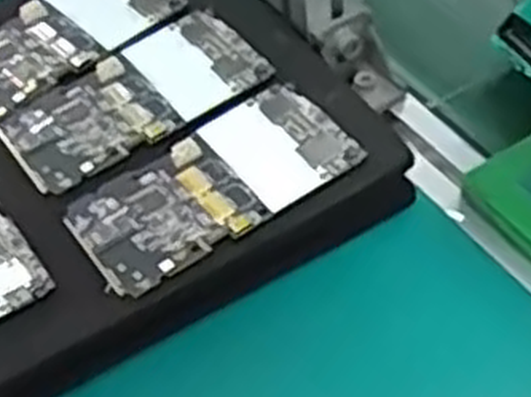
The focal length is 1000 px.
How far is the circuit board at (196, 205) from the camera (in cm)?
46.0
